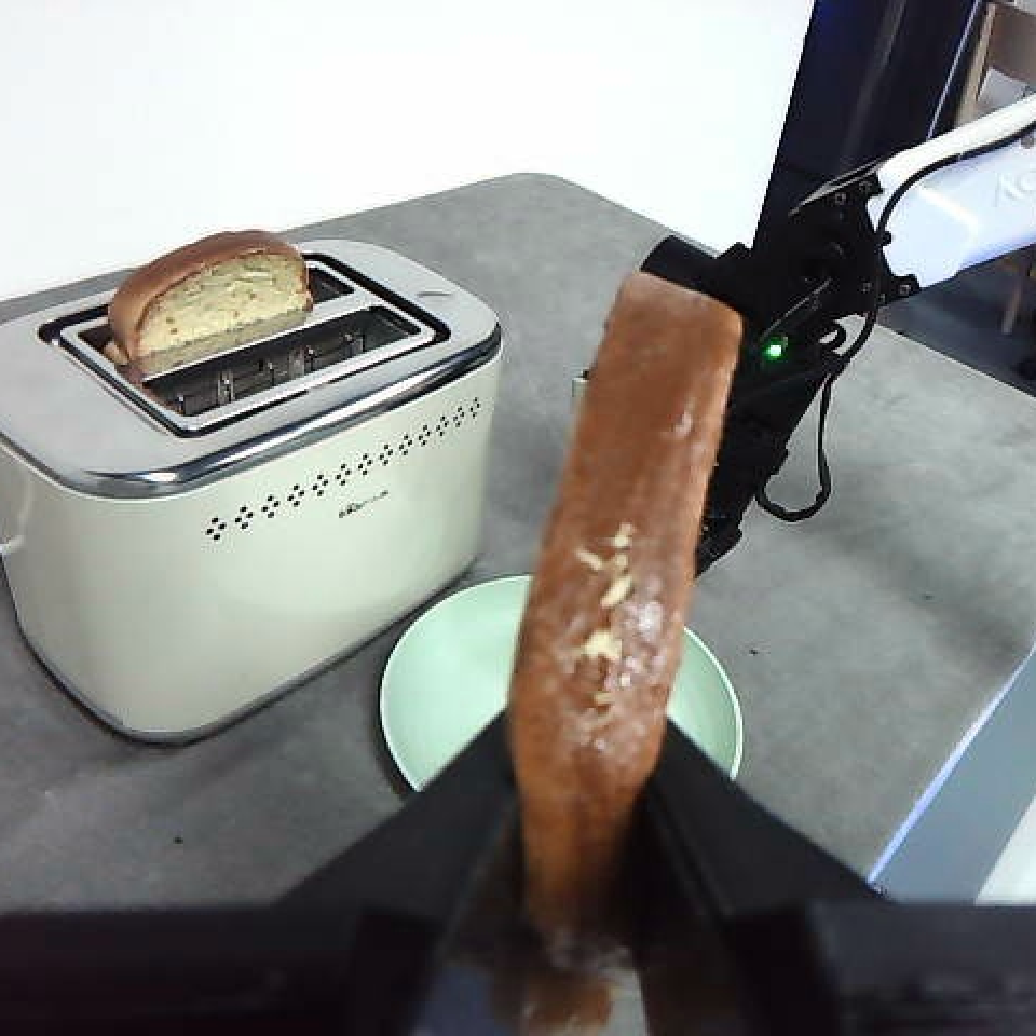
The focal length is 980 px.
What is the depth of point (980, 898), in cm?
51.2
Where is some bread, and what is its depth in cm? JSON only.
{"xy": [611, 626], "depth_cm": 9.4}
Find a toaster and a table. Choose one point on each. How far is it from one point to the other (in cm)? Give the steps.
Toaster: at (221, 521), depth ≈ 42.1 cm
Table: at (909, 497), depth ≈ 79.1 cm
Offset in the image plane ≈ 42.0 cm
Depth offset = 79.1 - 42.1 = 37.0 cm
Distance = √(offset in the image plane² + depth offset²) = √(42.0² + 37.0²) = 56.0 cm
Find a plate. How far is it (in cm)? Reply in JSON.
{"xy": [439, 687], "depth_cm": 55.1}
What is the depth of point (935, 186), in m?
0.45
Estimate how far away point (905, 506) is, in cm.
78.2
